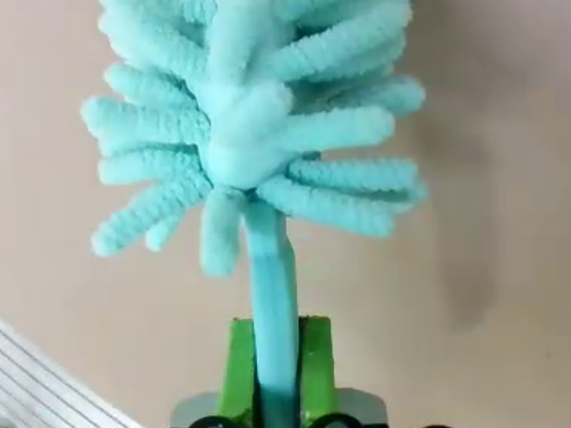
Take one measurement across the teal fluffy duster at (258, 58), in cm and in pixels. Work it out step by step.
Real size ~ 5.7 cm
Edges: (122, 58), (397, 58)
Size in pixels = 397 - 122 = 275 px
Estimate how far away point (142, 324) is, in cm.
29.3
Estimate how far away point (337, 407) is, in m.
0.111
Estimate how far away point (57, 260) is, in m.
0.303
